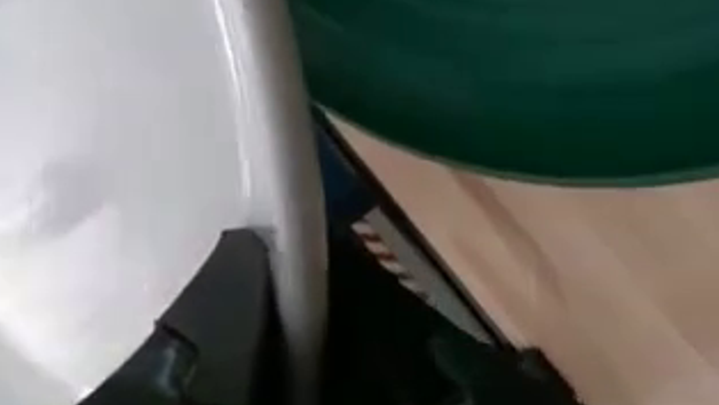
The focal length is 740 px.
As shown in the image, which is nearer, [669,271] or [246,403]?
[246,403]

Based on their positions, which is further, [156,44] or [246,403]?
[156,44]

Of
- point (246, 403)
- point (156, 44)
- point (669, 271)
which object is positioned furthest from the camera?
point (669, 271)

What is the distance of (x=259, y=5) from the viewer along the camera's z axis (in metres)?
0.072

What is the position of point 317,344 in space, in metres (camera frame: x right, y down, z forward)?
(-0.005, 0.016, 0.086)

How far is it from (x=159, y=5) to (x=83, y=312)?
0.258 feet

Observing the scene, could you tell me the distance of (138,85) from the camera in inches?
4.98

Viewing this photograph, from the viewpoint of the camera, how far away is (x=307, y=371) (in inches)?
3.37

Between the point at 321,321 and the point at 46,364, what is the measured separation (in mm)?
119

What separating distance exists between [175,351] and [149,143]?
0.232 feet

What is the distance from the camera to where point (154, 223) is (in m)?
0.136

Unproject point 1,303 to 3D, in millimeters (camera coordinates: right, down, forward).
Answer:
(-92, 27, 181)

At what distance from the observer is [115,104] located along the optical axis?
0.133 meters

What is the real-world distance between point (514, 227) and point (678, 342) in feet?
0.245

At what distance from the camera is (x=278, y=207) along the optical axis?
8.0cm

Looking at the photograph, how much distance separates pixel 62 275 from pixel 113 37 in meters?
0.064

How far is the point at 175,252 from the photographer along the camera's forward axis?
0.442ft

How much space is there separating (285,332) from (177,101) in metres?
0.053

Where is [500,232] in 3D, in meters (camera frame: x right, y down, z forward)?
(0.062, 0.013, 0.358)

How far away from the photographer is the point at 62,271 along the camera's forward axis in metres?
0.162

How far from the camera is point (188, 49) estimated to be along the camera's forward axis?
11.4 centimetres

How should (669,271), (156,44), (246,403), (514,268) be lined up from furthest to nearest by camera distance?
(514,268)
(669,271)
(156,44)
(246,403)

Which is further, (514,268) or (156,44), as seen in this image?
(514,268)
